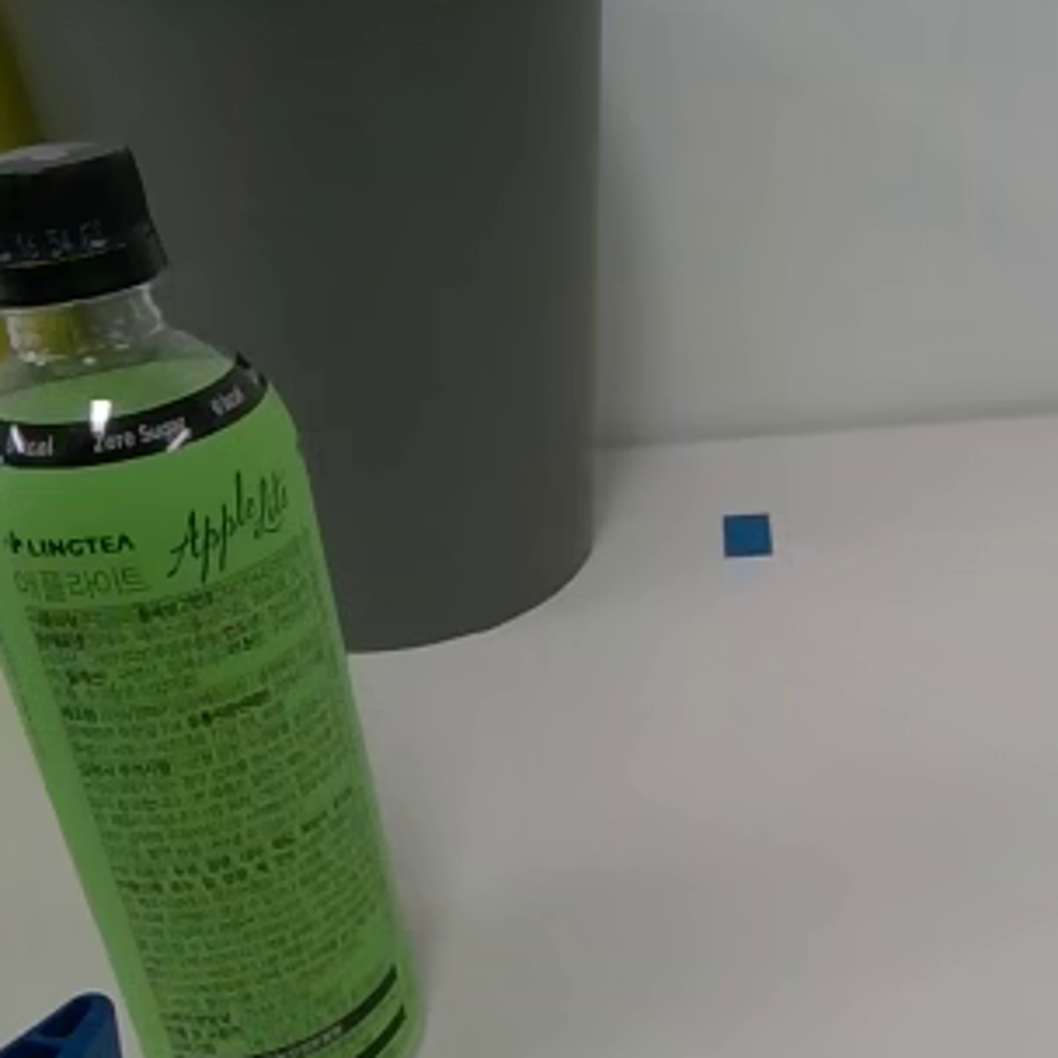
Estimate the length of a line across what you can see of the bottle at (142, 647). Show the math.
Actual size ~ 6.0 cm
Edge pixels: (10, 685), (331, 593)
Apparent size = sqrt((331 - 10)**2 + (685 - 593)**2) = 334 px
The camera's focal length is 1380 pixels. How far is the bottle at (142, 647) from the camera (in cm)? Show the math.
Distance = focal length * actual size / apparent size = 1380 * 6.0 / 334 = 24.8 cm
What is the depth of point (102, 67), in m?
0.38
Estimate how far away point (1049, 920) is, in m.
0.34
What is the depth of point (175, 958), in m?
0.27
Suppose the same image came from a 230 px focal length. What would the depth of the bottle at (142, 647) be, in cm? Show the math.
Distance = focal length * actual size / apparent size = 230 * 6.0 / 334 = 4.1 cm
